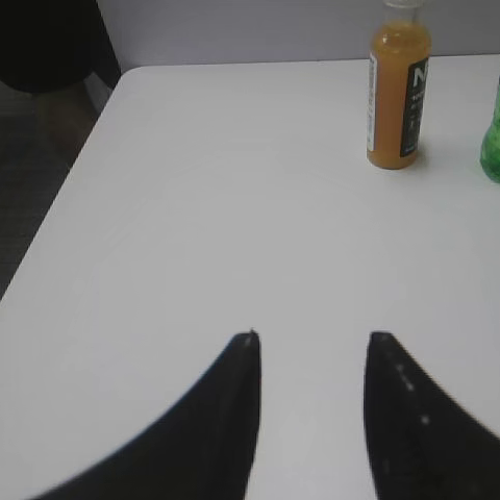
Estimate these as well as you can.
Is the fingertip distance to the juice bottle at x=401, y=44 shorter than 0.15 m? No.
